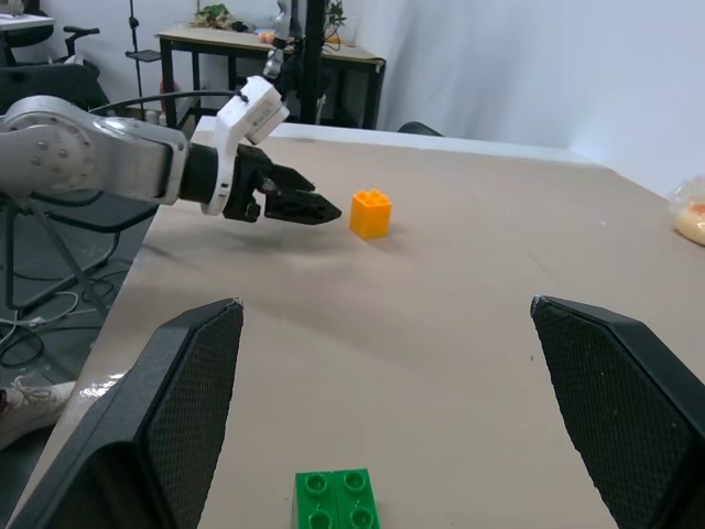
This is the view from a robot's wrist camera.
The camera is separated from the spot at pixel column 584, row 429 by 0.081 meters.
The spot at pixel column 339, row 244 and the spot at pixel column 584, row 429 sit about 0.356 meters from each other.
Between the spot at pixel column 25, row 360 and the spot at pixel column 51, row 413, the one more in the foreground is the spot at pixel column 51, row 413.
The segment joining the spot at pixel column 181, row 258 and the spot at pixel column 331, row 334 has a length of 0.154 meters.
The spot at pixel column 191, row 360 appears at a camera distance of 0.070 meters.
